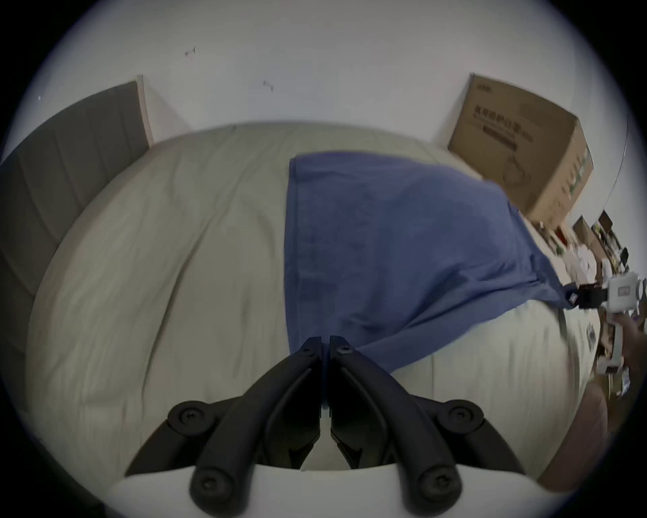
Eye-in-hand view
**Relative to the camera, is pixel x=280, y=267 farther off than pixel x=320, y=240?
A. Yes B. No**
B.

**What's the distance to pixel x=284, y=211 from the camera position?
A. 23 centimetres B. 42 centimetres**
A.

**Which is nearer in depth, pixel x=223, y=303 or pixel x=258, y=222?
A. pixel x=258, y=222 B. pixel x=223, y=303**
B.

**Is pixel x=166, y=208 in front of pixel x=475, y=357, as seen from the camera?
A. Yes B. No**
B.

